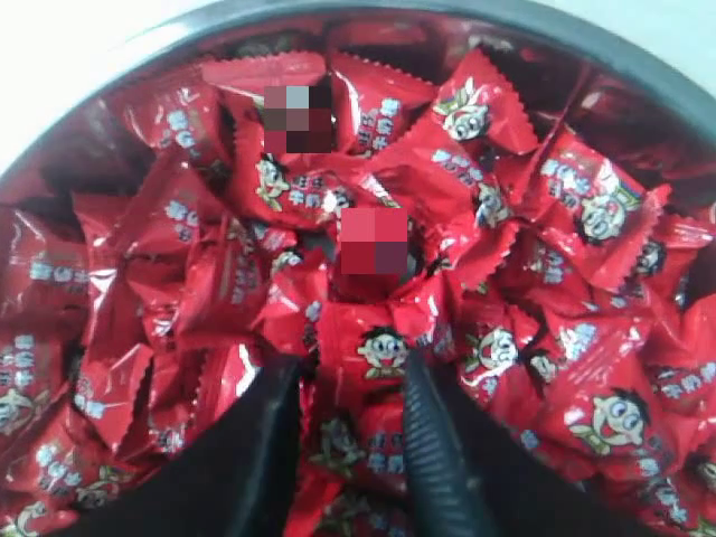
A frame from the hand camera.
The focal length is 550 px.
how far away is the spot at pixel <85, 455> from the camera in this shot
As far as I can tell, the spot at pixel <85, 455> is 14.3 cm from the camera.

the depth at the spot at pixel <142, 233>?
Looking through the camera, the spot at pixel <142, 233> is about 14.2 cm away.

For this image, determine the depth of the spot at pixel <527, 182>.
The estimated depth of the spot at pixel <527, 182> from the camera is 14.1 cm.

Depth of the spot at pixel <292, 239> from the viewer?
In this image, the depth of the spot at pixel <292, 239> is roughly 15.2 cm.

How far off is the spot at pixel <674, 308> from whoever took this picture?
In camera coordinates, the spot at pixel <674, 308> has a depth of 13.9 cm.

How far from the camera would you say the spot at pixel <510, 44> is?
The picture puts the spot at pixel <510, 44> at a depth of 13.7 cm.

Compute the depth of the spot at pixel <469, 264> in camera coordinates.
The spot at pixel <469, 264> appears at a camera distance of 13.1 cm.

